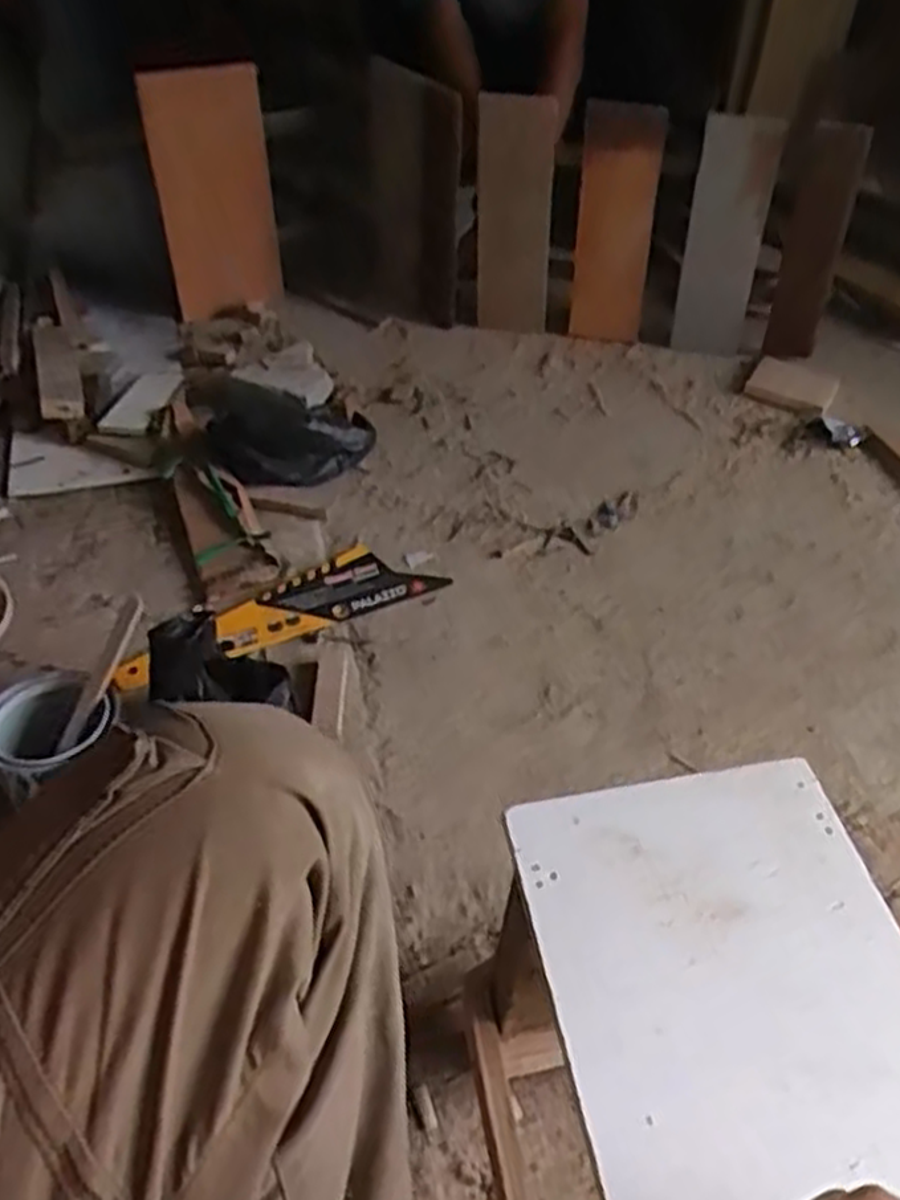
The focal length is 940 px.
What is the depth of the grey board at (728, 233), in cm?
147.6
